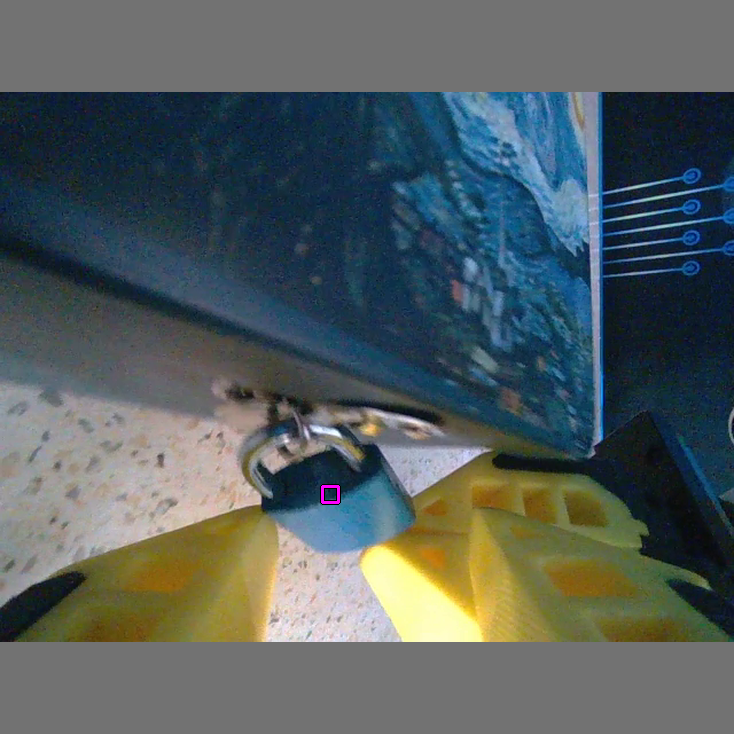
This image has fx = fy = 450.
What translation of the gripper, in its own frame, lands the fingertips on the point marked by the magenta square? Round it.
1 centimeter to the left; 2 centimeters up; 1 centimeter back
